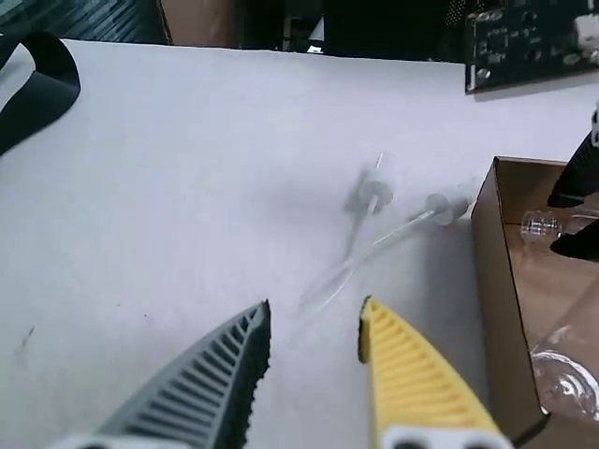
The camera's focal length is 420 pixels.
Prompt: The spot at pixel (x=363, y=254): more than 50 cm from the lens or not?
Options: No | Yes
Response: No

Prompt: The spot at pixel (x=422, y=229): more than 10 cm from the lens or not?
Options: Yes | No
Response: Yes

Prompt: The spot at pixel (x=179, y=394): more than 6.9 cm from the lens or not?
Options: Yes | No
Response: Yes

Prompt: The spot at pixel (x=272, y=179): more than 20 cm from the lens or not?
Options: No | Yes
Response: Yes

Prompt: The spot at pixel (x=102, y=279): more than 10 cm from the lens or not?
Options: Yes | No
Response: Yes

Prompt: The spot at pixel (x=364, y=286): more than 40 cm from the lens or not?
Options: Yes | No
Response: No

